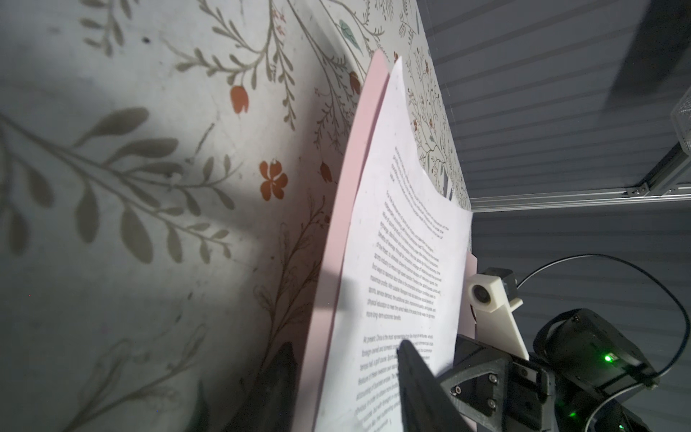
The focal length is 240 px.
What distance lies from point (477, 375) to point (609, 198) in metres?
0.826

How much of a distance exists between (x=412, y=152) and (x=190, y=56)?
133 millimetres

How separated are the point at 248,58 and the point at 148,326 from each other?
93mm

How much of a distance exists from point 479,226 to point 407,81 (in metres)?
0.760

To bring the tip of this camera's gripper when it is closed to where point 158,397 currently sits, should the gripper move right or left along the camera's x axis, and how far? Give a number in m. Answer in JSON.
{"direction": "left", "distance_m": 0.051}

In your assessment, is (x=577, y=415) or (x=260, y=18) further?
(x=577, y=415)

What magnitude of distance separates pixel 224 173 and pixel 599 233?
3.314 feet

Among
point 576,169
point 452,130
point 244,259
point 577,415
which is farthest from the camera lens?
point 576,169

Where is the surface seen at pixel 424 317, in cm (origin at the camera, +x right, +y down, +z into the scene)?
(6.6, 8.0, 20.5)

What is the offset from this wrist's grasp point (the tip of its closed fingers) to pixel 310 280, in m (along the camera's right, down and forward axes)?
(-0.017, -0.021, 0.029)

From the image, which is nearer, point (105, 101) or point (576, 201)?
point (105, 101)

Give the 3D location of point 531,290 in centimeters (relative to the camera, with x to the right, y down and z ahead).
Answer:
(57.5, 21.6, 75.2)

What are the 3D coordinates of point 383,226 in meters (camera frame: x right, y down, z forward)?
(0.021, 0.005, 0.136)

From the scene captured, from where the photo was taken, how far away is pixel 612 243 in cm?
69.1

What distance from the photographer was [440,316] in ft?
0.759

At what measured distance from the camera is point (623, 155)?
579 mm

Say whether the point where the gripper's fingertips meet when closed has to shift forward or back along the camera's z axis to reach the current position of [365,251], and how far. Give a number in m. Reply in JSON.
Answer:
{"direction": "forward", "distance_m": 0.026}

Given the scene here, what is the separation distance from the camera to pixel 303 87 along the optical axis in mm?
124

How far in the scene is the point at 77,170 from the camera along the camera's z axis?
5.6 cm

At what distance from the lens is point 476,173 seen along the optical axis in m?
0.753

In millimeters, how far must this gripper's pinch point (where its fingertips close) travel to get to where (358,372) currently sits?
32

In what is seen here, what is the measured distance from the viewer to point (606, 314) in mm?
654

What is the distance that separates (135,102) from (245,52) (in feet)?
0.155

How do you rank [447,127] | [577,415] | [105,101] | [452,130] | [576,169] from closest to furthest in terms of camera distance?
[105,101] → [577,415] → [447,127] → [452,130] → [576,169]

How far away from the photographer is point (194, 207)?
7.7cm

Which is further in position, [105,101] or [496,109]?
[496,109]

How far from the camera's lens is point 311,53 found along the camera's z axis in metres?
0.131
